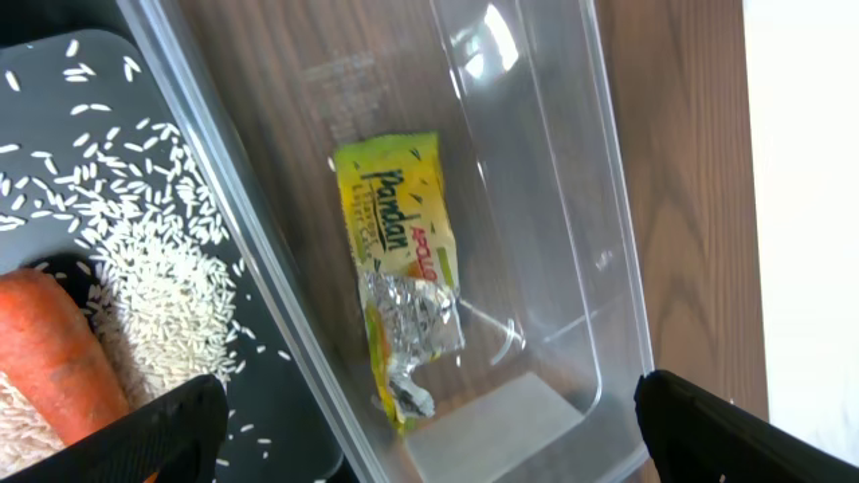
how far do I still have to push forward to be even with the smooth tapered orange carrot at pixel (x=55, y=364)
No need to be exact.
6 centimeters
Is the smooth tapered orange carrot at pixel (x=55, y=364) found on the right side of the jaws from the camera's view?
No
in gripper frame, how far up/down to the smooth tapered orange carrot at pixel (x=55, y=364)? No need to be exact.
4 centimeters down
